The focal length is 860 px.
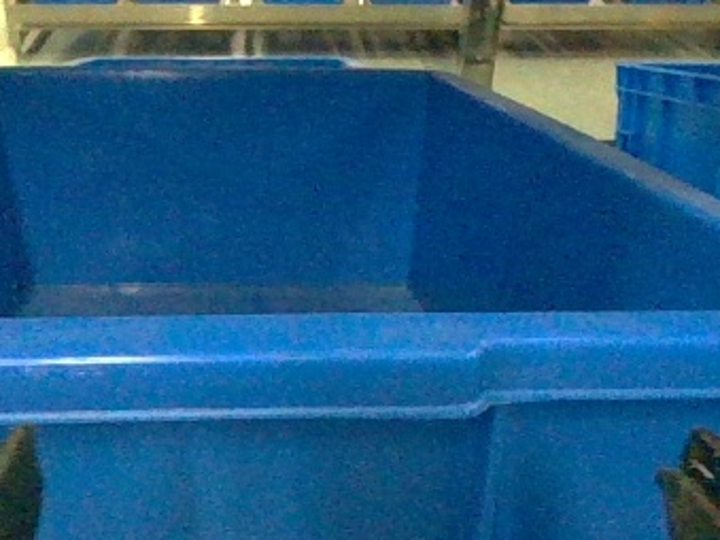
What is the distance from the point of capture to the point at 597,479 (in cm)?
21.3

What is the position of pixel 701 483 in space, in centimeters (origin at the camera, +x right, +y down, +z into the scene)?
(3.8, 2.4, 9.9)

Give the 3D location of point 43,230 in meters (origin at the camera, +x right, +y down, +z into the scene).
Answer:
(-0.244, -0.031, 0.640)

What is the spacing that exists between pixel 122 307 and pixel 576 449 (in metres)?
0.480

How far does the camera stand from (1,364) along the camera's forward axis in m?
0.167

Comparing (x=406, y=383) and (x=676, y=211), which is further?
(x=676, y=211)

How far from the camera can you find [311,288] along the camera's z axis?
2.191 feet

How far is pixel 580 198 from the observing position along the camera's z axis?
0.380 meters

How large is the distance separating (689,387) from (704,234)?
0.106 m

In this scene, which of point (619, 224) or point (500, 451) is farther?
point (619, 224)

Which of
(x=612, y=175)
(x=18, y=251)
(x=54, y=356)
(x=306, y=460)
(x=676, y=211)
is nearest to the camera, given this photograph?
(x=54, y=356)

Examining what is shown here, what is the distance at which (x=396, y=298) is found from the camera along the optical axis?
65.4 cm

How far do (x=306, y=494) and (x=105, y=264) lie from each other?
495 mm

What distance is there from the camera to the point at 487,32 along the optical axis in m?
1.031

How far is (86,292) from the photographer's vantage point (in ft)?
2.119

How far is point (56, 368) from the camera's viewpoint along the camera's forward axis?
0.168 m

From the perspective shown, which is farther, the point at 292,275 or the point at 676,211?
the point at 292,275

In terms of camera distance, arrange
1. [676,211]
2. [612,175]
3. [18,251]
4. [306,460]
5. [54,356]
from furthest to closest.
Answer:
[18,251]
[612,175]
[676,211]
[306,460]
[54,356]

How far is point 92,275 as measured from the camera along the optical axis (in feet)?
2.151

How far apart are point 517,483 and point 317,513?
0.048 meters

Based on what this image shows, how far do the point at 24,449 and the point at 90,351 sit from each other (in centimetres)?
8.3

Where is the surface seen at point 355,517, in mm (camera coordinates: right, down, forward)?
(-1, 59, 204)
